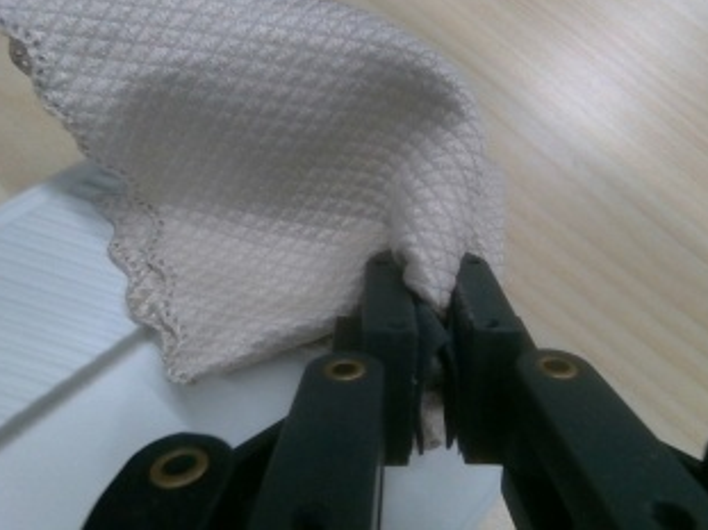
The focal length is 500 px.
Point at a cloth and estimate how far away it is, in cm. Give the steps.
Location: (278, 121)
Opposite edges: (125, 189), (425, 45)
Size in pixels = sqrt((425 - 125)^2 + (189 - 45)^2) = 333 px
True size ≈ 6.2 cm
Depth = focal length * true size / size in pixels = 500 * 6.2 / 333 = 9.3 cm
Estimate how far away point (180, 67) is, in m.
0.084
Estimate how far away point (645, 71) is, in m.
0.201
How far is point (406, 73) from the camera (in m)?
0.087
